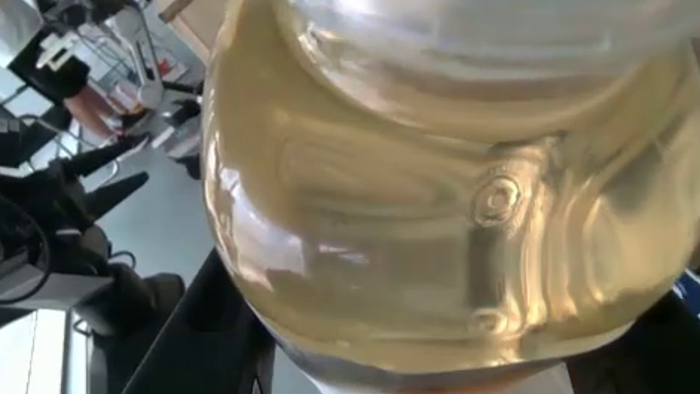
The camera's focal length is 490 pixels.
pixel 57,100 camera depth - 100.0 in
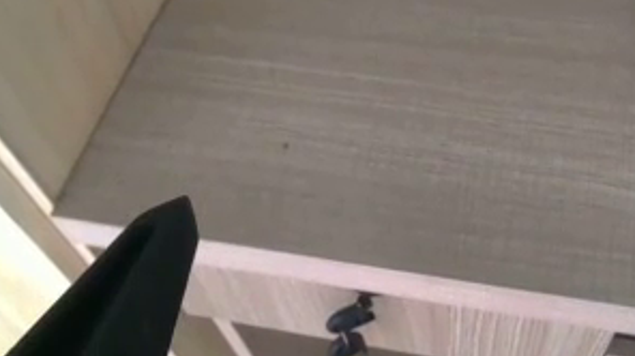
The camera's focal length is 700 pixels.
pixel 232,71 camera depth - 18.1 in
